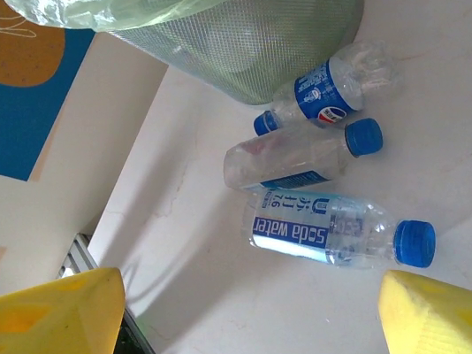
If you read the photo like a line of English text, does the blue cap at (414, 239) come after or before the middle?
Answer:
after
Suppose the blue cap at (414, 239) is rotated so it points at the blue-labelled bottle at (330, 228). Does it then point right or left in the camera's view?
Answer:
left
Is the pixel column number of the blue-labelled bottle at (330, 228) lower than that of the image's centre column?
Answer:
no
